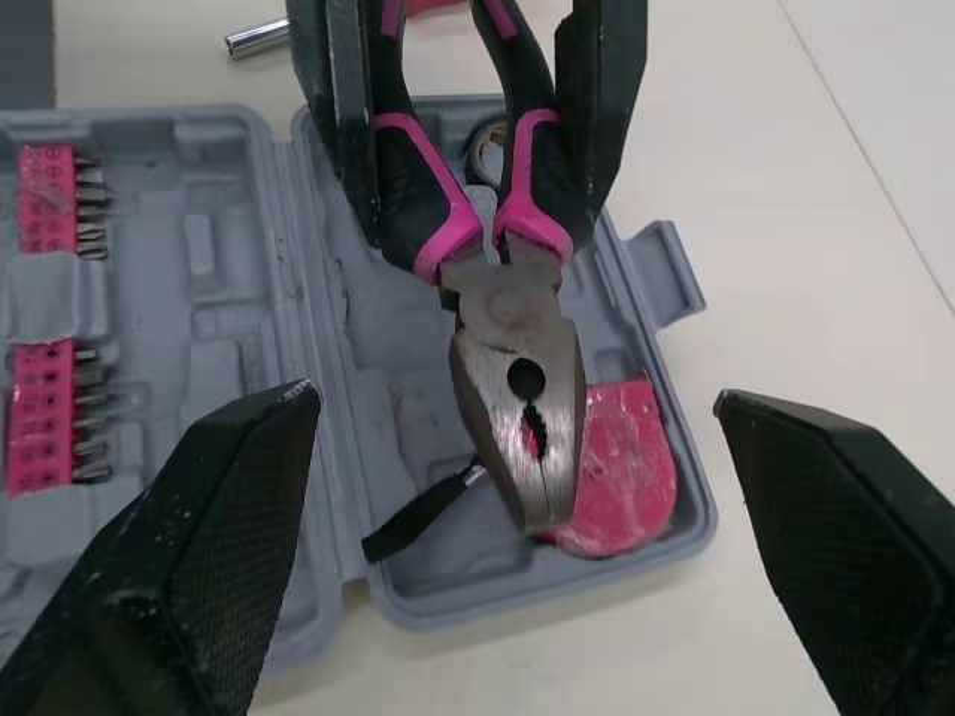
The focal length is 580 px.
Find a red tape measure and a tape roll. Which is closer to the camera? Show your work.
Red tape measure: at (621, 455), depth: about 20.0 cm
Tape roll: at (490, 145), depth: about 24.9 cm
Depths: 20.0 < 24.9
Closer: red tape measure
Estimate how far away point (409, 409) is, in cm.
20.7
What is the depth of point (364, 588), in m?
0.193
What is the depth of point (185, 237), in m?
0.210
